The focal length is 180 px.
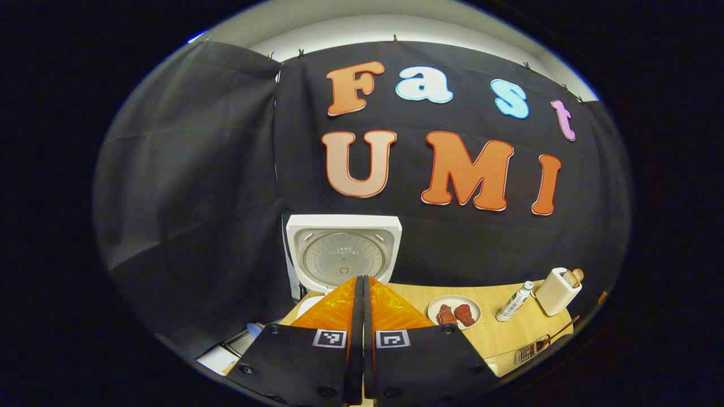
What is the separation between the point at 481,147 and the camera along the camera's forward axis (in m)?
0.53

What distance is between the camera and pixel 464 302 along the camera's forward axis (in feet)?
1.61

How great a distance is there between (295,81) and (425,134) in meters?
0.84

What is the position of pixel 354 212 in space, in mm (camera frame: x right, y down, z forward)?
(-27, 30, 798)

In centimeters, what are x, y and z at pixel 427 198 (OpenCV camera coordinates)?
(25.2, -3.7, 64.7)

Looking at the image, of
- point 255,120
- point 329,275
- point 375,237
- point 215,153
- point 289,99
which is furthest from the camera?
point 289,99

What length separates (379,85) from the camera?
0.62 metres

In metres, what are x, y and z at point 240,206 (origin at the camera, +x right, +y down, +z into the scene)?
(-0.524, -0.004, 0.659)

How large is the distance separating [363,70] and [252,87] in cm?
58.0

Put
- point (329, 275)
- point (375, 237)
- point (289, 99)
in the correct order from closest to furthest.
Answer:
point (375, 237)
point (329, 275)
point (289, 99)

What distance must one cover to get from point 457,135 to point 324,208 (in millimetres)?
707

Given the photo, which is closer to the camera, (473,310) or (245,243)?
(473,310)

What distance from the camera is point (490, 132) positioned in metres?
0.50

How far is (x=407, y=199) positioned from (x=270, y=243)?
2.408ft

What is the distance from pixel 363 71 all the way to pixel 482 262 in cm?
112.2

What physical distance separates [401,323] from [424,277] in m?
0.75

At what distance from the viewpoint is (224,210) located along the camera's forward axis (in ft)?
1.87

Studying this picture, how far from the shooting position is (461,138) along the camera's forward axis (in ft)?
1.81

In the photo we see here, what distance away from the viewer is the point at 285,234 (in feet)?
3.19

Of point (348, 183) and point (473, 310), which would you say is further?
point (348, 183)

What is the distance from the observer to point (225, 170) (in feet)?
1.85

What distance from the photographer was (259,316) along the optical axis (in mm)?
752

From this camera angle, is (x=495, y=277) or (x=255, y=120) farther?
(x=255, y=120)
